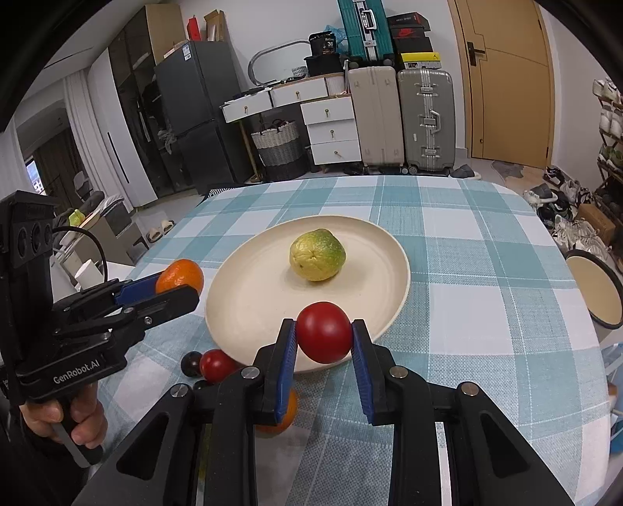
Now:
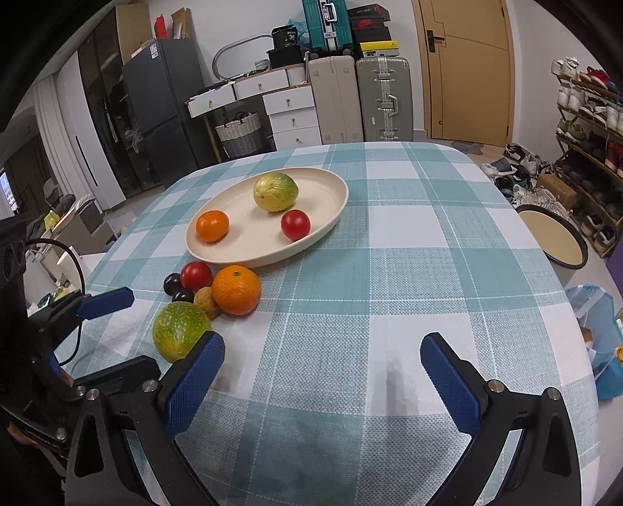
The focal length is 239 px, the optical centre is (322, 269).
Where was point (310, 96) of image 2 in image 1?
[350, 108]
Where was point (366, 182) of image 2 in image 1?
[424, 243]
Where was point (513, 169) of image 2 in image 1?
[553, 196]
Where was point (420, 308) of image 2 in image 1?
hidden
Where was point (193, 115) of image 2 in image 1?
[228, 120]
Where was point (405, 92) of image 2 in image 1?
[448, 108]
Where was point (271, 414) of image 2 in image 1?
out of view
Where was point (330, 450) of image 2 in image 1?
out of view
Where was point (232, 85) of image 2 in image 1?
[268, 91]
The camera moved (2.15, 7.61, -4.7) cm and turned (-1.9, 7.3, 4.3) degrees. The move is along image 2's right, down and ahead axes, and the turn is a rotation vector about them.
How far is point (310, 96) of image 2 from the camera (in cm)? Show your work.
In image 1: (350, 108)
Lens distortion: too large to triangulate
Estimated depth ≈ 141.8 cm
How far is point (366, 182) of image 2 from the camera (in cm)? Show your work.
In image 1: (424, 243)
Lens distortion: too large to triangulate
Estimated depth ≈ 32.7 cm
